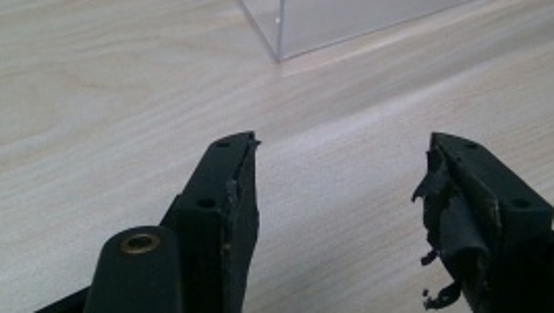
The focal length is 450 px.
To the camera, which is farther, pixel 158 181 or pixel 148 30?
pixel 148 30

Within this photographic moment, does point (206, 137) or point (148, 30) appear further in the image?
point (148, 30)

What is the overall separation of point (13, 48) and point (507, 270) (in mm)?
176

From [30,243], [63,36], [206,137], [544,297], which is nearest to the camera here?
[544,297]

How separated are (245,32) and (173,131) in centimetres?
5.3

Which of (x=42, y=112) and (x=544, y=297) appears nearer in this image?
(x=544, y=297)

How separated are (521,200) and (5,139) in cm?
15.0

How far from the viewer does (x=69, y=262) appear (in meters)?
0.130

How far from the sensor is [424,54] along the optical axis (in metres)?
0.178

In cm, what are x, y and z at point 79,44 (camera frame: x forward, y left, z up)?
(17.2, 7.3, 4.2)

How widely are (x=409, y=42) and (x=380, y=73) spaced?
0.89 inches

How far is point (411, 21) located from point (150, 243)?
0.508 feet

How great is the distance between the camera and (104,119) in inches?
6.12

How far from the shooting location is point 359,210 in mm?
142

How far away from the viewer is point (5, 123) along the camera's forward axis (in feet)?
0.501

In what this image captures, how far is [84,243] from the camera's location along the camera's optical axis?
13.3 cm

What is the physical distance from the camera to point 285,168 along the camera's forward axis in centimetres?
14.9

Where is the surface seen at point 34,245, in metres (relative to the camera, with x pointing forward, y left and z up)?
(0.132, 0.069, -0.025)

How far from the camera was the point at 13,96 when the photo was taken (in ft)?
0.520

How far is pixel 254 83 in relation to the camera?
166 mm

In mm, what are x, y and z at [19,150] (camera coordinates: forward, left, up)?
(148, 81, 2)

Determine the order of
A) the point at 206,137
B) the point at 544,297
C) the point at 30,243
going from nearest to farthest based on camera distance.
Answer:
the point at 544,297 < the point at 30,243 < the point at 206,137

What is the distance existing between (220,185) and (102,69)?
0.108 m
